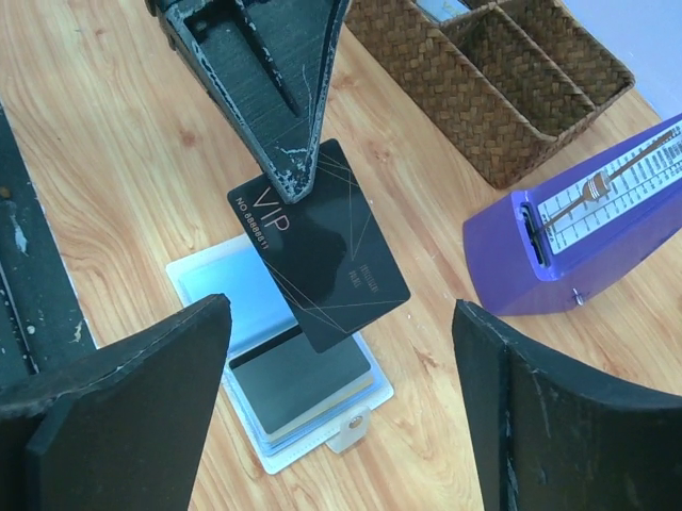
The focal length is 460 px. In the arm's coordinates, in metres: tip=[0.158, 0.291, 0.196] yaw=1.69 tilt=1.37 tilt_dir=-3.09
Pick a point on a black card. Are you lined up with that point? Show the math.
Black card: pixel (317, 236)
Where the gripper would land, going straight down: (269, 400)
Error right in the image ~ -0.001 m
Error up in the image ~ 0.047 m
Image right, in the arm's axes = (cos(yaw), sin(yaw)) = (cos(1.69), sin(1.69)) = (-0.119, 0.993)
Image up, in the arm's axes = (-sin(yaw), cos(yaw)) = (-0.993, -0.119)
Move = error right * image right + error up * image up = -0.001 * (-0.119, 0.993) + 0.047 * (-0.993, -0.119) = (-0.047, -0.007) m
New position = tip + move = (0.158, 0.291) + (-0.047, -0.007) = (0.111, 0.284) m
Distance to move = sqrt((-0.047)**2 + (-0.007)**2) = 0.048 m
Lined up (within 0.02 m)? 0.048 >= 0.02, so no
